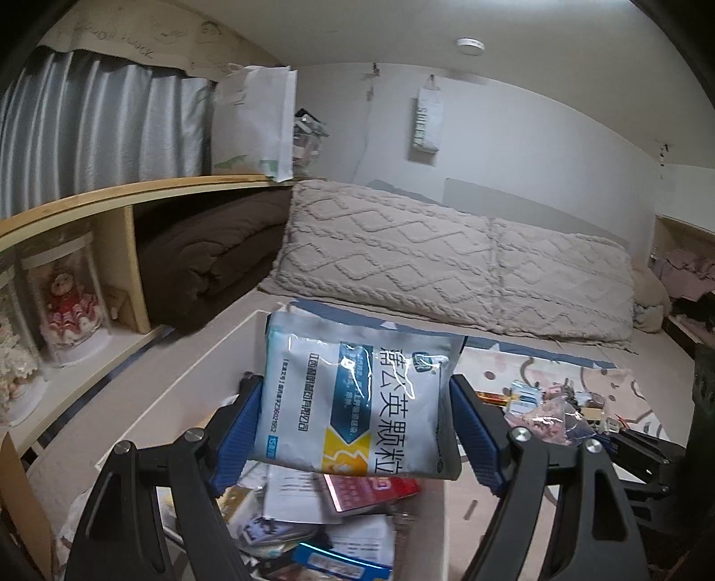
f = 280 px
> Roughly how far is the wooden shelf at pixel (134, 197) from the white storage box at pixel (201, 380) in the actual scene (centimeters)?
33.4 cm
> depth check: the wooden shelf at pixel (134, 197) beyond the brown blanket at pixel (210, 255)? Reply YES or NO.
NO
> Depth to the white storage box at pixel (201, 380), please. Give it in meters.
0.259 m
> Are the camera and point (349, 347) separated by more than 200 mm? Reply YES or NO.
NO
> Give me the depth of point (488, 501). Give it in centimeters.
25.0 cm
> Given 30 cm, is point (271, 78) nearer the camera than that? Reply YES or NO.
NO
